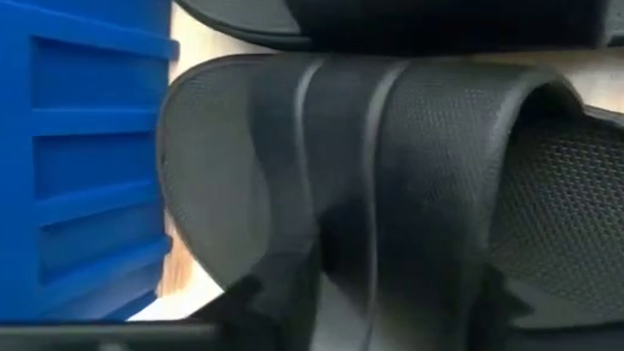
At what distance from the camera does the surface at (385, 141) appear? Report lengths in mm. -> 83mm
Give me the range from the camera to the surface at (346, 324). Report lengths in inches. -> 4in
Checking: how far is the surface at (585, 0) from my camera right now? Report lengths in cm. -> 8cm
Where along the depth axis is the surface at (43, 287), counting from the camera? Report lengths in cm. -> 14cm
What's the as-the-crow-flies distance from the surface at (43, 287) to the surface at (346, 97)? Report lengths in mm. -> 131mm
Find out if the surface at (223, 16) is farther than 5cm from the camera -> yes
